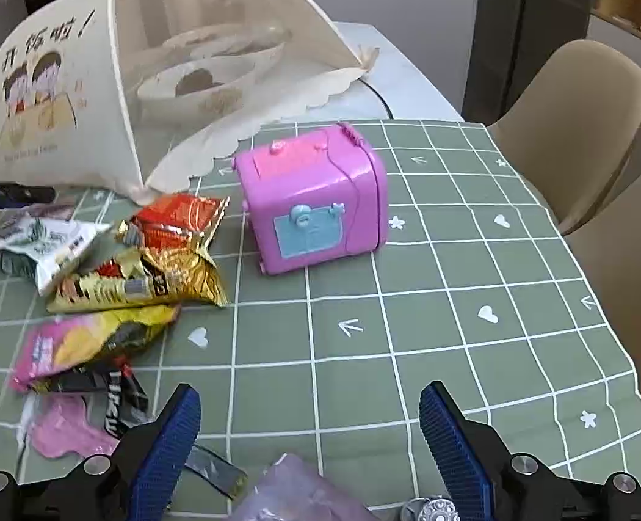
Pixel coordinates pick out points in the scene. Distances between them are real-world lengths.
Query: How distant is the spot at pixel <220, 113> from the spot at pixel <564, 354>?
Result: 0.417 m
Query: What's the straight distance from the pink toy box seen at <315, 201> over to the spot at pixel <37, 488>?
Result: 0.202 m
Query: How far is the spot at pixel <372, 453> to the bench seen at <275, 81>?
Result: no bench visible
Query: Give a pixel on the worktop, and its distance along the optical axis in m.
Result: <430, 322>, 0.244 m
